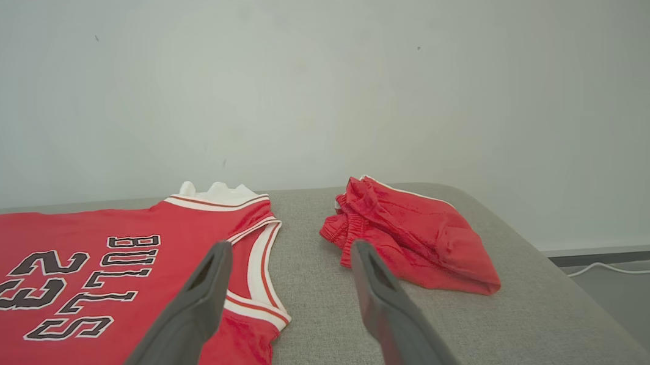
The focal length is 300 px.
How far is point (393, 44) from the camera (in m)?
0.525
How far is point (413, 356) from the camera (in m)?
0.064
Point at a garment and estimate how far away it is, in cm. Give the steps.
Position in the image: (421, 235)
Endpoints: (335, 214), (492, 265)
Size in pixels = √((492 − 335)² + (265 − 214)²) = 165 px
Physical size ≈ 16.0 cm
Distance = focal length × physical size ÷ size in pixels = 300 × 16.0 ÷ 165 = 29.1 cm
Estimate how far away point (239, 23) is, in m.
0.498
